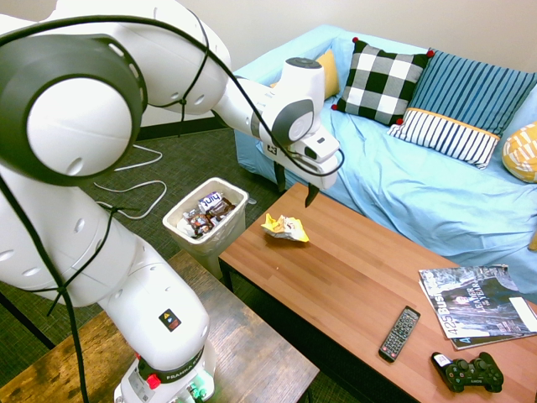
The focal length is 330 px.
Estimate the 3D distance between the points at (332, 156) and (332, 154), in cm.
0.4
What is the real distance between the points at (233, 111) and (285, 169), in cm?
26.2
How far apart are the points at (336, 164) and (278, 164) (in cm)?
16.7
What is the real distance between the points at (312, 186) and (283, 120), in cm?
24.1
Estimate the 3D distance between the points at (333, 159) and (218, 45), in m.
0.398
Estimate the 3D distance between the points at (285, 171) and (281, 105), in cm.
28.7
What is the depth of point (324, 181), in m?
0.725
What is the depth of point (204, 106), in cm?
40.8
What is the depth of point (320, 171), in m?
0.715
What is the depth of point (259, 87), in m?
0.616
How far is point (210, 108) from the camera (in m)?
0.419
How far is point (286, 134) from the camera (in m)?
0.592
